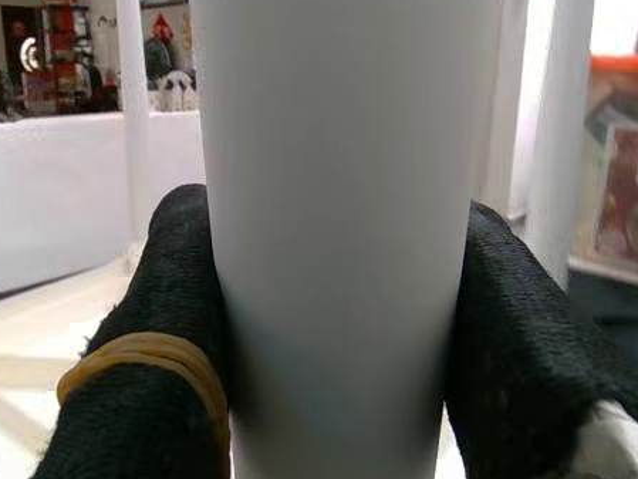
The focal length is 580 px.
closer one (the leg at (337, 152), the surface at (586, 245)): the leg at (337, 152)
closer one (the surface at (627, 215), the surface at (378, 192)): the surface at (378, 192)
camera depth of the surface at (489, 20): 62 mm
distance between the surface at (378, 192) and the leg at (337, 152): 6 mm
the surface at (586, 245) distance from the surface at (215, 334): 800 mm
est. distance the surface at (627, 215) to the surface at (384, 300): 775 mm
